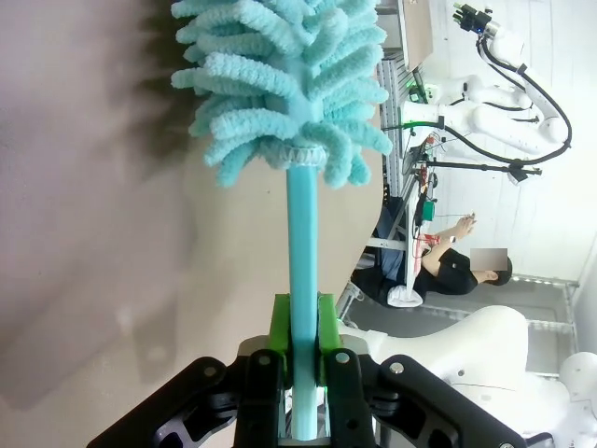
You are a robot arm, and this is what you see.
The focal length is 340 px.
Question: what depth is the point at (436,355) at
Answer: 39.0 cm or so.

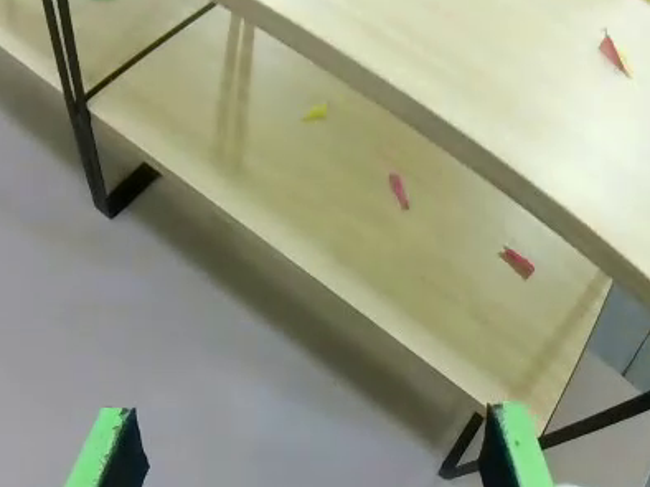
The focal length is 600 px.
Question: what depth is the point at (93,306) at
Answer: 53.3 cm or so.

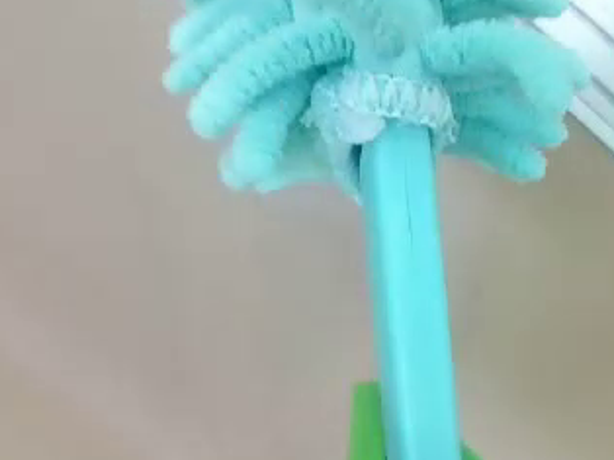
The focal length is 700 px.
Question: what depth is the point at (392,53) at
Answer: 11.1 cm or so.

